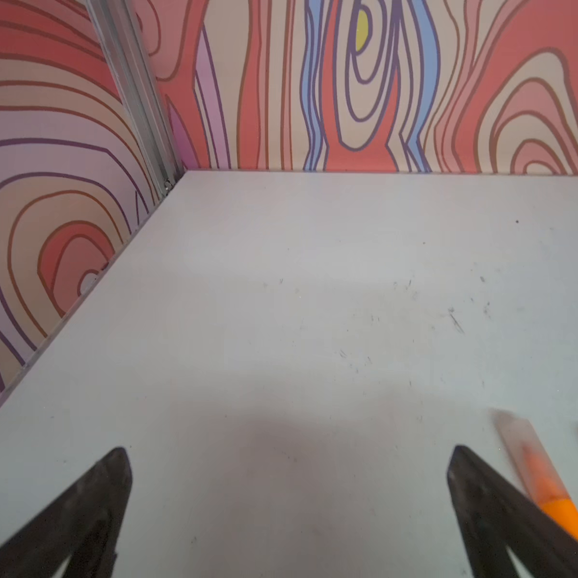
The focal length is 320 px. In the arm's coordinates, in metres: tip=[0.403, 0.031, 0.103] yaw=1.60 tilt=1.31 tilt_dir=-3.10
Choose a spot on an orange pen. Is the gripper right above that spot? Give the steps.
Orange pen: pixel (537, 472)
Spot straight below the gripper: (298, 544)
Offset right in the picture: about 0.120 m
Offset up in the picture: about 0.024 m
Picture right, in the arm's axes = (cos(yaw), sin(yaw)) = (cos(1.60), sin(1.60)) = (-0.029, 1.000)
Picture up, in the arm's axes = (-sin(yaw), cos(yaw)) = (-1.000, -0.029)
Move = offset right * picture right + offset up * picture up = 0.120 * (-0.029, 1.000) + 0.024 * (-1.000, -0.029) = (-0.027, 0.119) m
Target = tip + move = (0.403, 0.031) + (-0.027, 0.119) = (0.376, 0.150) m
Distance to move = sqrt((-0.027)^2 + 0.119^2) = 0.122 m
Lined up (within 0.02 m)? 0.122 >= 0.02, so no
